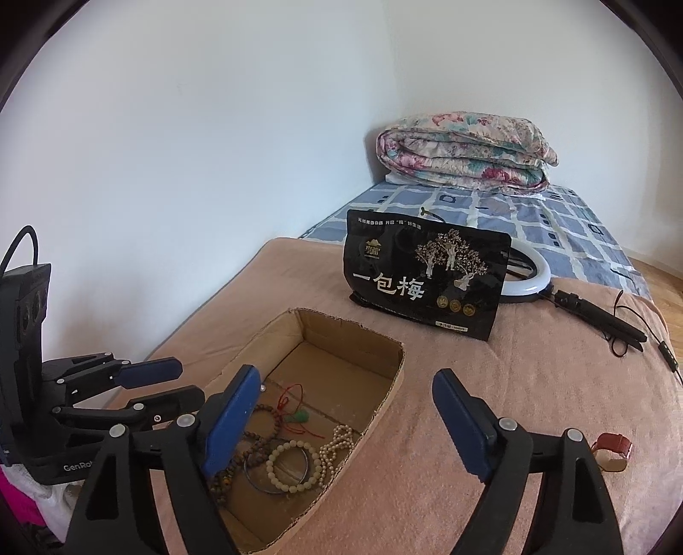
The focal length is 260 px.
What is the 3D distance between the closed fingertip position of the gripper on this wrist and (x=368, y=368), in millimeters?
197

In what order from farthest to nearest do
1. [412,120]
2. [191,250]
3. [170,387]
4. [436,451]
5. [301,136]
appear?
1. [412,120]
2. [301,136]
3. [191,250]
4. [170,387]
5. [436,451]

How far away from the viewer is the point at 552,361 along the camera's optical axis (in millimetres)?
269

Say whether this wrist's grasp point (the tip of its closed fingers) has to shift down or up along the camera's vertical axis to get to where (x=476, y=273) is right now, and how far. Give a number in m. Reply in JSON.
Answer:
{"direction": "up", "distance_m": 0.065}

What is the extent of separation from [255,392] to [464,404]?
0.09 meters

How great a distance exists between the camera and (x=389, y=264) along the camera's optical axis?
36.6 cm

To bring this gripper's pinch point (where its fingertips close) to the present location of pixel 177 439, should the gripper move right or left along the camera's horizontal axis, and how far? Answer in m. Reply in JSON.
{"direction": "left", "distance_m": 0.053}

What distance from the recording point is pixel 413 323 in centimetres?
37.8

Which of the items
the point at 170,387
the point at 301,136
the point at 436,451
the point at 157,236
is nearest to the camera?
the point at 436,451

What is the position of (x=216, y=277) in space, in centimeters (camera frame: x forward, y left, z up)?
(52.9, 27.8, 4.2)

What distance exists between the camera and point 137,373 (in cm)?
14.7

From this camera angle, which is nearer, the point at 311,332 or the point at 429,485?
the point at 429,485

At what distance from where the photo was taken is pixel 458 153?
2.769 ft

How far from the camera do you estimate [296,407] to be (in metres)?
0.29

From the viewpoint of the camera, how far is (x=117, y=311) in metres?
0.34

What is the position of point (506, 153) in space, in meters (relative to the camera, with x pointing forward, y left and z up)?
(0.737, -0.615, 0.534)

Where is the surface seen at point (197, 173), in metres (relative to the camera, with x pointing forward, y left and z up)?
(0.423, 0.289, 0.243)

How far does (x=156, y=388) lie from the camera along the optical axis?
32.7cm

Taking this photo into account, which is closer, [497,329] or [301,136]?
[497,329]

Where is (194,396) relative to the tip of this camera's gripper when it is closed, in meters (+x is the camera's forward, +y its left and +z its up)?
(0.013, 0.098, -0.029)

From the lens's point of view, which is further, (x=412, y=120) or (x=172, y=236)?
(x=412, y=120)

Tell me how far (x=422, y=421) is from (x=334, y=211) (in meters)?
0.77

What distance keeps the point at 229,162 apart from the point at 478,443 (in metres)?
0.61

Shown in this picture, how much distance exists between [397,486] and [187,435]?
0.22 metres

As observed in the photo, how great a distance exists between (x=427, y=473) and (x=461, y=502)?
0.160ft

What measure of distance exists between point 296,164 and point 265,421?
64.7 cm

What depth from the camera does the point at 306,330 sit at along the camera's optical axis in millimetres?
360
